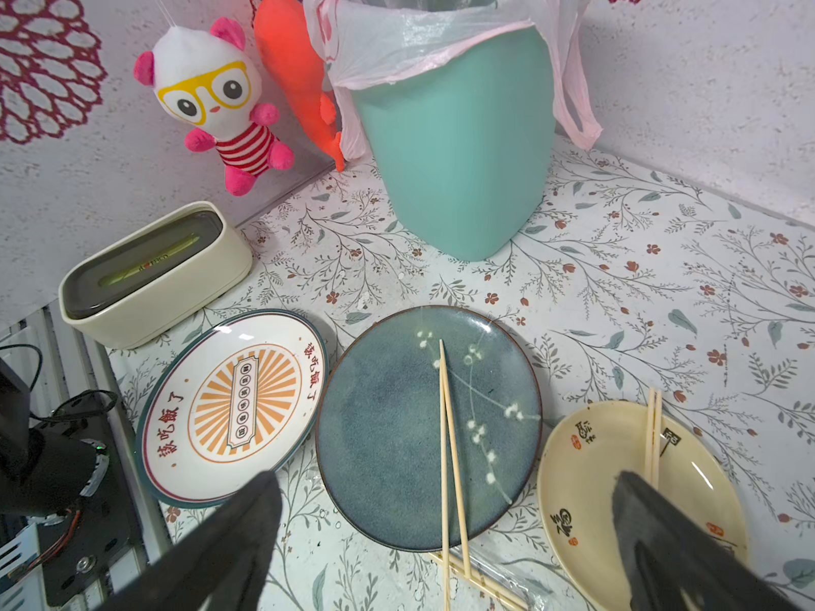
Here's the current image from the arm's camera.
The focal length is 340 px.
Advance the TCP 9 cm along its approach direction: would it remain short of the cream plate at column 597, row 476?
Yes

How far must the jaws travel forward to reach the level of the blue plate at column 386, row 423?
Roughly 19.0 cm

How far to the left or right of where the gripper is pointing is the blue plate at column 386, row 423?
Left 6.4 cm

Which way, and how far, should the hand shift sideways to be centered on the cream plate at column 597, row 476?
Right 12.9 cm

